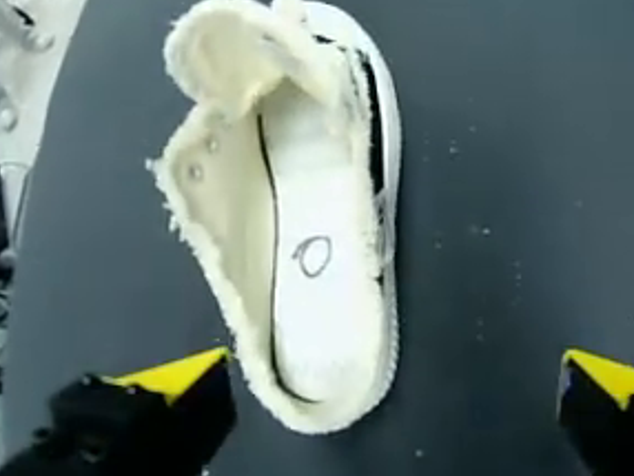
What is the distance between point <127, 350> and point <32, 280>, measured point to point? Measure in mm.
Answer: Just about 118 mm.
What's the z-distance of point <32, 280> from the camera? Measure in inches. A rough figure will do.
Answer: Maybe 13 in.
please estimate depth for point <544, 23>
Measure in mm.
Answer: Close to 300 mm.
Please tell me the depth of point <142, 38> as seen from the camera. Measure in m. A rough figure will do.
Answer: Somewhere near 0.39 m.
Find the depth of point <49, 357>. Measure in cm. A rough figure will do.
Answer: Around 30 cm.
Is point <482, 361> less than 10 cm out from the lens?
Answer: No.
